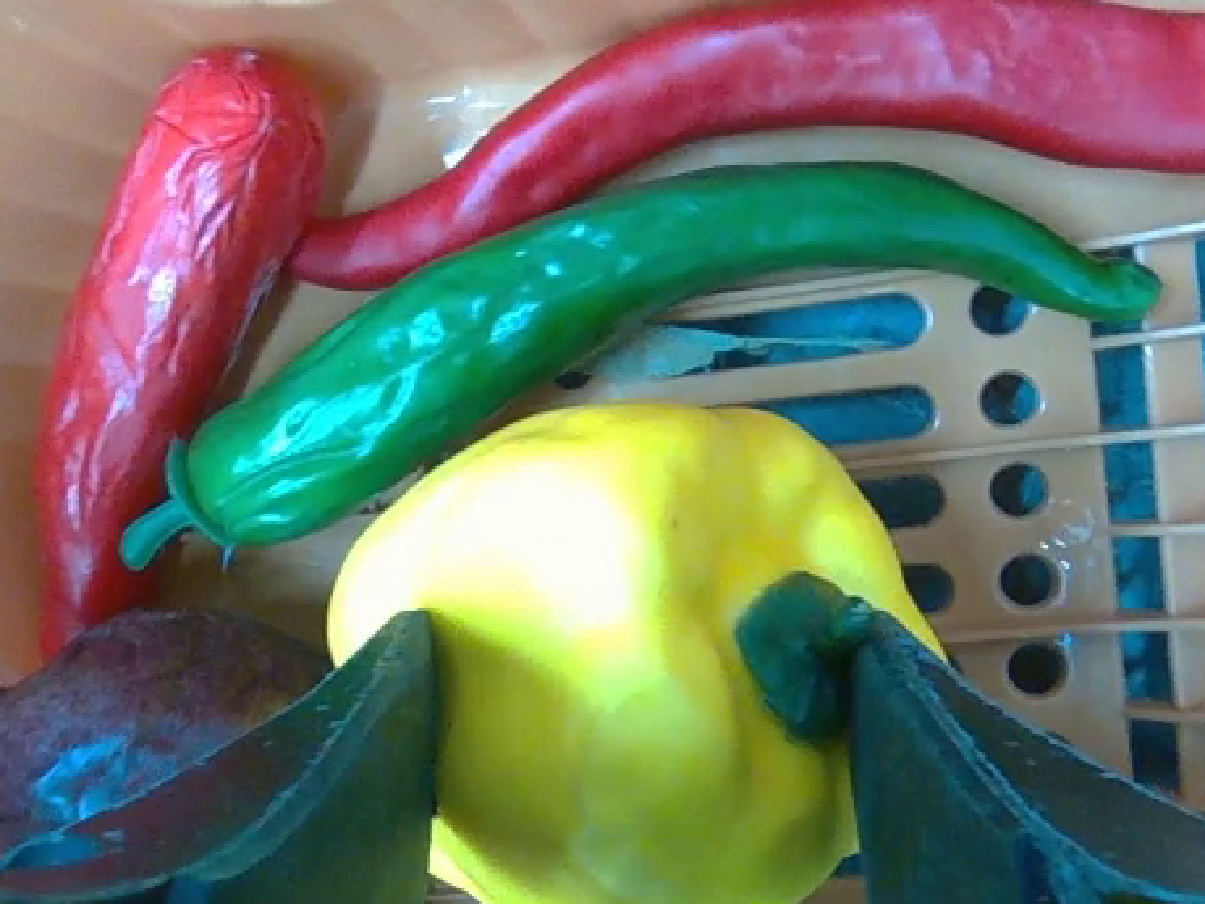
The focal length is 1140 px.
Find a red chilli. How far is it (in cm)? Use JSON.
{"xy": [216, 189], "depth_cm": 17.5}
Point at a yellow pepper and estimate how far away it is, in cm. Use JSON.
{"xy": [588, 543], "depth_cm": 12.6}
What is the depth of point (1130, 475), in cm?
19.2
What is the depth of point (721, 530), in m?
0.13
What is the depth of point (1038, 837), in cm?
7.5
